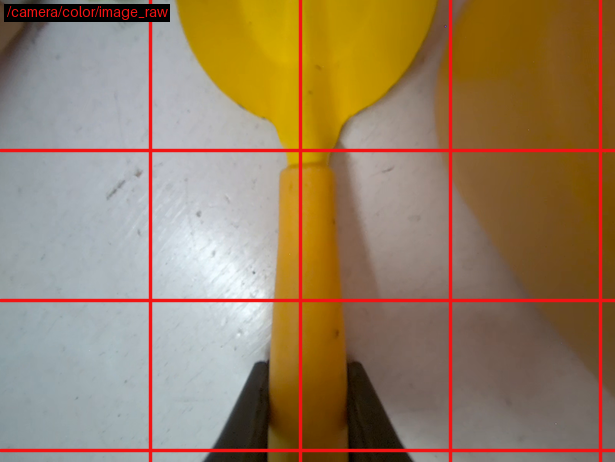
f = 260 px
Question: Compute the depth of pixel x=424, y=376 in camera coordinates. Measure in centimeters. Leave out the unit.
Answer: 9.5

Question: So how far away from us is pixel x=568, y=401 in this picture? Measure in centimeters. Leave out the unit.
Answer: 9.0

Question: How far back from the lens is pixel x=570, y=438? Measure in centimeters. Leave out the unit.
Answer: 9.2

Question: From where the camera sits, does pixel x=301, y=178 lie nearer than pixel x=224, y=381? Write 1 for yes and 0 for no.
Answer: 1

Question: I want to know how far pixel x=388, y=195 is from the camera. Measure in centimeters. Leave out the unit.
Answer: 8.7

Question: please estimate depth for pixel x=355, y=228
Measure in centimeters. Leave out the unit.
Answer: 9.0

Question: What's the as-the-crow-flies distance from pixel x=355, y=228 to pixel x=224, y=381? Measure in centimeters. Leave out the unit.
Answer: 7.8

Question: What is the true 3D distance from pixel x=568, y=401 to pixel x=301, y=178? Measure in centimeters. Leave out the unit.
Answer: 11.9

